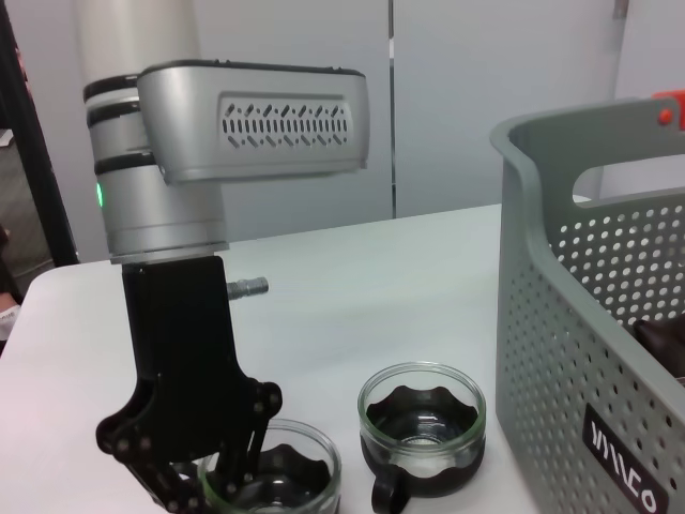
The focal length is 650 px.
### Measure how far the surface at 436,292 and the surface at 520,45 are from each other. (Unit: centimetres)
around 35.0 cm

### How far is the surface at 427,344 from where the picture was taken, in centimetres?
around 49.9 cm

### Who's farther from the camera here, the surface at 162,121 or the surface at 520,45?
the surface at 520,45

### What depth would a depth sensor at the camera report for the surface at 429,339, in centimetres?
around 50.2 cm

